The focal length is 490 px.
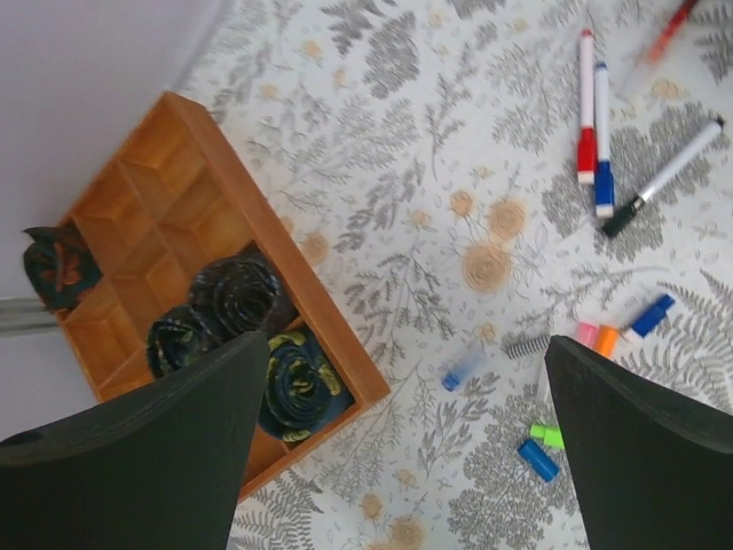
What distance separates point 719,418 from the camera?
7.8cm

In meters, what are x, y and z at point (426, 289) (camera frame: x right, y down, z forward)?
(0.051, 0.012, 0.409)

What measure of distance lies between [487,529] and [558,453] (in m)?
0.089

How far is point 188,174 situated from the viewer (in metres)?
0.522

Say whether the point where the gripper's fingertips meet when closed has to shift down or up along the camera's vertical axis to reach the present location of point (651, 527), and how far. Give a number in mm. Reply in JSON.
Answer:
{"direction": "down", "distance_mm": 24}

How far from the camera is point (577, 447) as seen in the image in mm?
117

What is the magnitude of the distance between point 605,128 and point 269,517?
0.456 metres

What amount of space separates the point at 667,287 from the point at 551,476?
16.1 centimetres

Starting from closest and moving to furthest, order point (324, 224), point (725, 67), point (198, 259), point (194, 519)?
point (194, 519) < point (725, 67) < point (324, 224) < point (198, 259)

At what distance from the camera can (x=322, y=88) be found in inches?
17.98

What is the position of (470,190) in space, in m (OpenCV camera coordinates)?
(0.084, -0.068, 0.392)

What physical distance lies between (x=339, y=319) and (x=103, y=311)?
28.5 cm

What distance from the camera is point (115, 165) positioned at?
20.18 inches

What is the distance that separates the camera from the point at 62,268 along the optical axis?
50.3cm

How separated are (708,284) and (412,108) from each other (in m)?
0.264

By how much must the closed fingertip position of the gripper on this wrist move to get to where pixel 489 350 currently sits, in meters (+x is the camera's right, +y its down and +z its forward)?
(0.086, 0.039, 0.236)

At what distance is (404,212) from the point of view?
0.419m

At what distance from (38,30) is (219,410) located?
455 millimetres

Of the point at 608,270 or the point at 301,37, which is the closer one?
the point at 608,270

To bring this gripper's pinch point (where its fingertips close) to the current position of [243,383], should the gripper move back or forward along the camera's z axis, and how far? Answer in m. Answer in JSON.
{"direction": "back", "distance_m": 0.018}

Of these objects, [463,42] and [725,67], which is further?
[463,42]

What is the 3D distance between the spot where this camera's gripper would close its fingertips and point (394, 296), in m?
0.274

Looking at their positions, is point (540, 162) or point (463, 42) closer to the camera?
point (540, 162)

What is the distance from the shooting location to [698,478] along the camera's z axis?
6.6 centimetres

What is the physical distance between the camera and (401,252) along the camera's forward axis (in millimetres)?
420

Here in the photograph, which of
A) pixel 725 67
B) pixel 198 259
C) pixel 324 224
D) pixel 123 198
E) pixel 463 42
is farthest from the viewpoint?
pixel 123 198

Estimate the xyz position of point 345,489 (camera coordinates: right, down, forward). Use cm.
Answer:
(-1.8, 19.4, 44.6)
